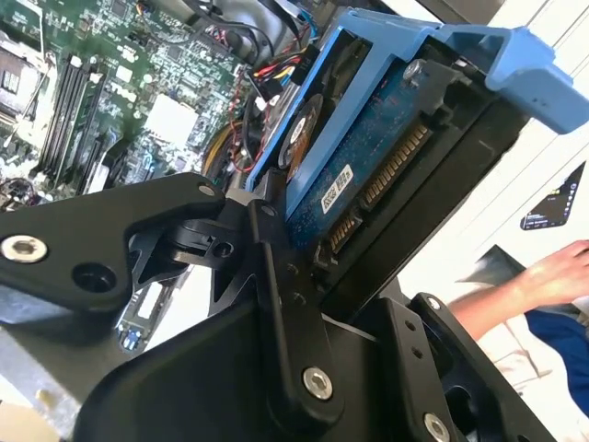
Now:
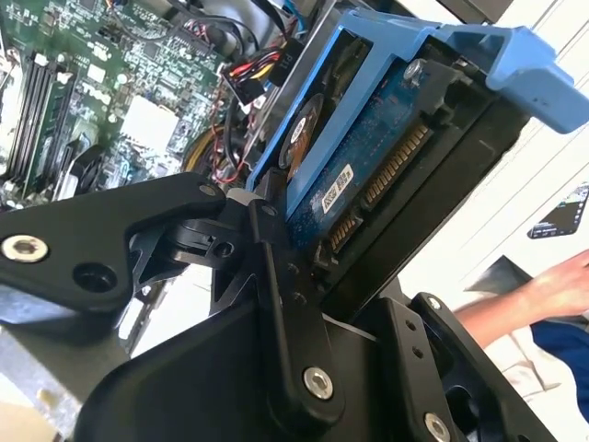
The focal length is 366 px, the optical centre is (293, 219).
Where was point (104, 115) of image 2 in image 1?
[129, 112]
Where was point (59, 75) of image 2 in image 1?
[92, 75]
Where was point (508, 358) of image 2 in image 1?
[504, 347]
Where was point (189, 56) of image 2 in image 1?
[209, 58]
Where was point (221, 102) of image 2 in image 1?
[237, 100]
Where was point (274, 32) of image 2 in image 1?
[286, 36]
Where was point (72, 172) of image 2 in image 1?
[103, 163]
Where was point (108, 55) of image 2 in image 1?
[135, 57]
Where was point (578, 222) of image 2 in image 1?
[568, 214]
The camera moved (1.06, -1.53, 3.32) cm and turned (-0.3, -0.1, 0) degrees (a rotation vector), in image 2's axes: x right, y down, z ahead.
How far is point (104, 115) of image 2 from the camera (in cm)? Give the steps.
Same point in image 1: (129, 112)
Lens distortion: small
With the camera's turn undone = (129, 112) rotated by (0.3, 0.1, 0) degrees = (130, 110)
Disparity in x = 130 − 104 = 26 px
Pixels from centre = 130 − 293 = -163 px
Depth = (focal length × move right − pixels from centre × move ahead) / disparity = (366 × 1.06 − (-163) × 3.32) / 26 = (387.96 − (-541.16)) / 26 = 929.12 / 26 = 35.7 cm
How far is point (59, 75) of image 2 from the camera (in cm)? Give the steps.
Same point in image 1: (92, 75)
Lens distortion: small
With the camera's turn undone = (92, 75) rotated by (0.3, 0.1, 0) degrees = (92, 73)
Disparity in x = 92 − 59 = 33 px
Pixels from centre = 92 − 293 = -201 px
Depth = (focal length × move right − pixels from centre × move ahead) / disparity = (366 × 1.06 − (-201) × 3.32) / 33 = (387.96 − (-667.32)) / 33 = 1055.28 / 33 = 32.0 cm
